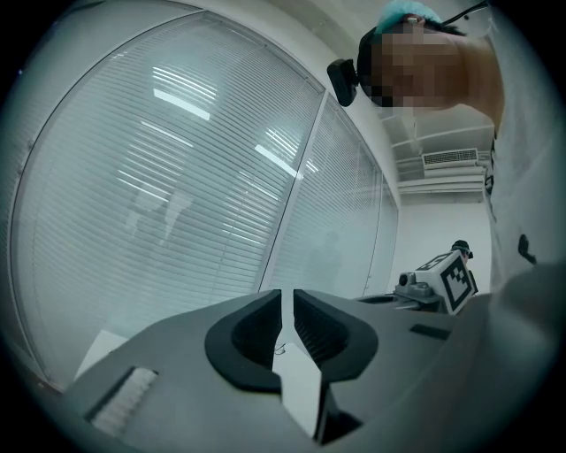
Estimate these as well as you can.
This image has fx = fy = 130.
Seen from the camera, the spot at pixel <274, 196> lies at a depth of 20.8in.
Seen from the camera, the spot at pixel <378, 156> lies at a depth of 47.2in.
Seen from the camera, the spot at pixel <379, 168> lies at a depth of 47.5in.
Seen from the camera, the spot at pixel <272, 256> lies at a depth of 19.2in.
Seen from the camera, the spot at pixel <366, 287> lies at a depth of 41.8in.
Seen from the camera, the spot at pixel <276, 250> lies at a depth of 19.5in.
